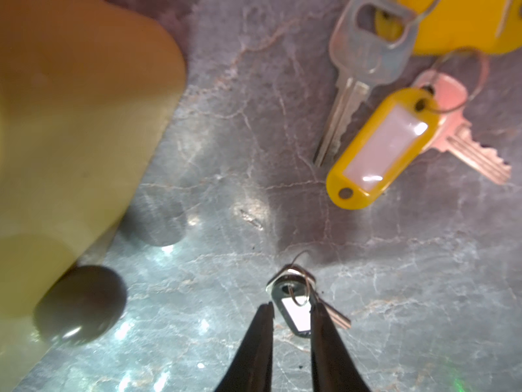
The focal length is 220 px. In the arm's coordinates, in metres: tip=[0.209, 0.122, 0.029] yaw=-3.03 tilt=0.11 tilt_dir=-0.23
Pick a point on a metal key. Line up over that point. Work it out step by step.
Metal key: at (369, 60)
Where the gripper would land: (293, 280)
Gap right in the image ≈ 0.023 m
Gap up in the image ≈ 0.092 m
Image right, in the arm's axes = (cos(yaw), sin(yaw)) = (cos(-3.03), sin(-3.03)) = (-0.994, -0.111)
Image up, in the arm's axes = (-sin(yaw), cos(yaw)) = (0.111, -0.994)
Move = gap right · image right + gap up · image up = 0.023 · (-0.994, -0.111) + 0.092 · (0.111, -0.994) = (-0.013, -0.094) m
Goal = tip + move = (0.209, 0.122) + (-0.013, -0.094) = (0.196, 0.028) m
Distance to move = √((-0.013)² + (-0.094)²) = 0.095 m
Lined up before moving (within 0.02 m)? 0.095 ≥ 0.02, so no
